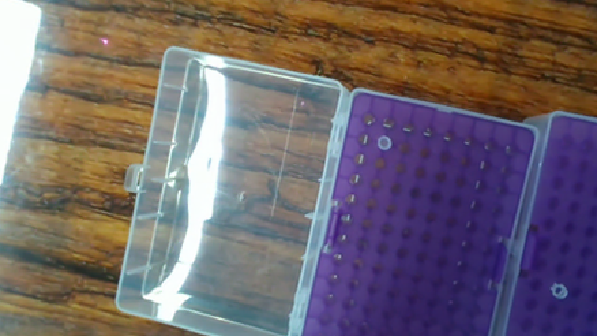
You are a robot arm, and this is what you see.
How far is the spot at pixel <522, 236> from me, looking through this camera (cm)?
About 25.8 cm from the camera.
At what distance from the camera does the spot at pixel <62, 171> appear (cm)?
I'd say 31.9 cm.
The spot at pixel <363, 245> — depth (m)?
Maybe 0.264 m.
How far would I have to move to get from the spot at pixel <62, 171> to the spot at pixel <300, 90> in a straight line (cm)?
Just about 12.5 cm.
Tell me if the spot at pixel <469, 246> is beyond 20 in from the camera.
Nope.
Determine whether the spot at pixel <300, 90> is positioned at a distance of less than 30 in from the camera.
Yep.
